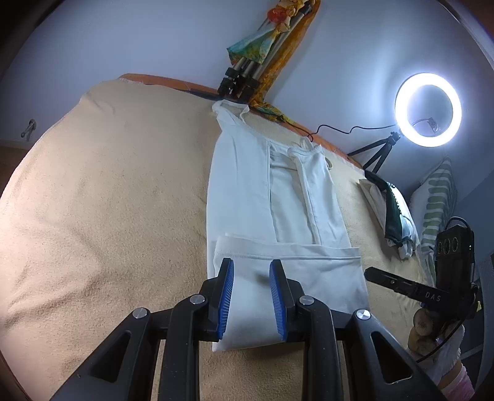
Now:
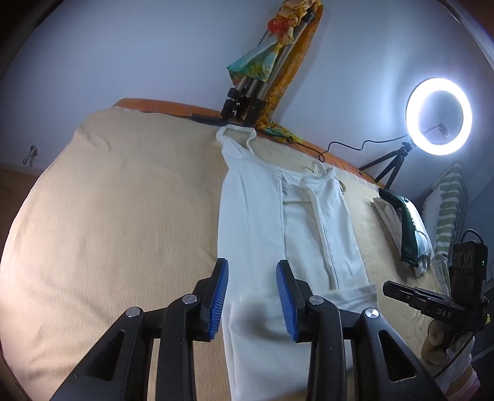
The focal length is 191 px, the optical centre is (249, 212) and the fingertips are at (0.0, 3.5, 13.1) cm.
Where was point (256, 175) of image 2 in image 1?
[247, 139]
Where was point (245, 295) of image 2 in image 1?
[231, 232]
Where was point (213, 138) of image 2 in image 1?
[209, 109]
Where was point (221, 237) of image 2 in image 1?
[211, 185]
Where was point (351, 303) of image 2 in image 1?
[335, 260]
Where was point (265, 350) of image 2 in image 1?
[249, 288]
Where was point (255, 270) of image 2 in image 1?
[242, 214]
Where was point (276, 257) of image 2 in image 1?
[262, 208]
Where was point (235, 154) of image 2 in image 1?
[229, 121]
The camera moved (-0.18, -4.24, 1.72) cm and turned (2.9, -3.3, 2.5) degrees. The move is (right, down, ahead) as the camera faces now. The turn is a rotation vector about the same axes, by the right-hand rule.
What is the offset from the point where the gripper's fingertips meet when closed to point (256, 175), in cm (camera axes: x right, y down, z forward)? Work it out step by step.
Match in image 1: (247, 139)
Lens distortion: too large to triangulate
Estimated depth ~ 25.9 cm
Right of the camera = (x - centre x) * depth / focal length = (256 - 249) * 25.9 / 191 = 0.9 cm
Down from the camera = (y - centre y) * depth / focal length = (175 - 212) * 25.9 / 191 = -5.0 cm
From the fingertips = (right, down, depth) - fingertips = (0.9, -5.0, 25.9) - (0.0, 3.5, 13.1) = (0.9, -8.5, 12.8) cm
Would closing now pinch that exact spot? no
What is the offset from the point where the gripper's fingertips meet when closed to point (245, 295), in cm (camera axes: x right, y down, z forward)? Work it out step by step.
Match in image 1: (231, 232)
Lens distortion: too large to triangulate
Estimated depth ~ 15.6 cm
Right of the camera ~ -0.3 cm
Down from the camera ~ 7.4 cm
From the fingertips = (right, down, depth) - fingertips = (-0.3, 7.4, 15.6) - (0.0, 3.5, 13.1) = (-0.3, 3.9, 2.5) cm
Would closing now pinch that exact spot? no
